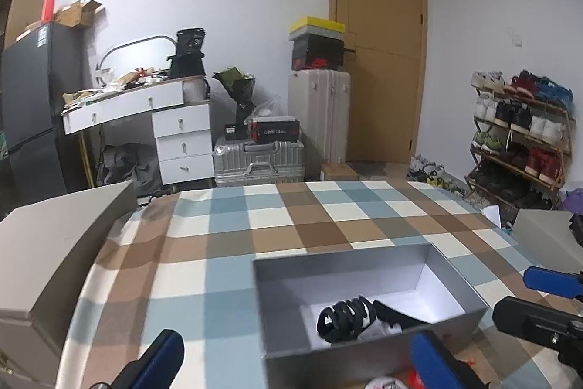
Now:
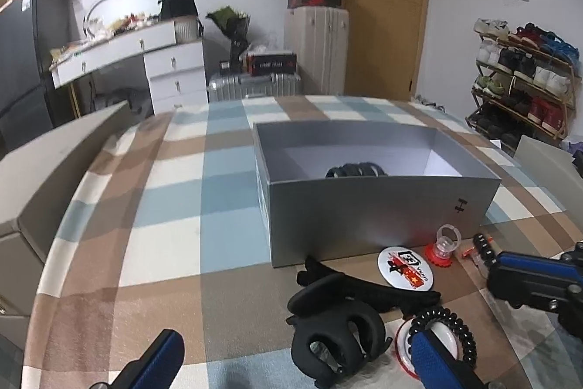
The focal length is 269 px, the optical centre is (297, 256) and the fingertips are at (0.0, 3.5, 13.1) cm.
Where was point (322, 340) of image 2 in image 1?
out of view
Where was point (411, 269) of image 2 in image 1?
out of view
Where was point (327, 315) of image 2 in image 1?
out of view
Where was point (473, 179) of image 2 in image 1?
[457, 315]
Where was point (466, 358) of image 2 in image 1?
out of view
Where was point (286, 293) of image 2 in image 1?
out of view
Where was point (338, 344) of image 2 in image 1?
out of view
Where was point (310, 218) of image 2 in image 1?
[303, 367]
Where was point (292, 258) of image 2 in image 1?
out of view
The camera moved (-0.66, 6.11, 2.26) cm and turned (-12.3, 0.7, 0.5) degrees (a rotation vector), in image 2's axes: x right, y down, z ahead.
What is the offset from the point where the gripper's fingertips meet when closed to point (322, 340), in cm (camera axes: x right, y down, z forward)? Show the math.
In image 1: out of view, so can't triangulate
Estimated depth ≈ 12.0 cm
Right of the camera = (x − centre x) × depth ÷ focal length = (322 − 297) × 12.0 ÷ 269 = 1.1 cm
Down from the camera = (y − centre y) × depth ÷ focal length = (340 − 256) × 12.0 ÷ 269 = 3.7 cm
Offset = (right, down, depth) − fingertips = (1.1, 3.7, 12.0) − (0.0, 3.5, 13.1) = (1.1, 0.2, -1.1) cm
Between the fingers? yes
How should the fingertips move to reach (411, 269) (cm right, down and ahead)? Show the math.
In image 1: out of view, so can't triangulate
Estimated depth ≈ 17.1 cm
Right of the camera ≈ 7.8 cm
Down from the camera ≈ 0.9 cm
Offset = (right, down, depth) − fingertips = (7.8, 0.9, 17.1) − (0.0, 3.5, 13.1) = (7.8, -2.6, 4.0) cm
Between the fingers? no
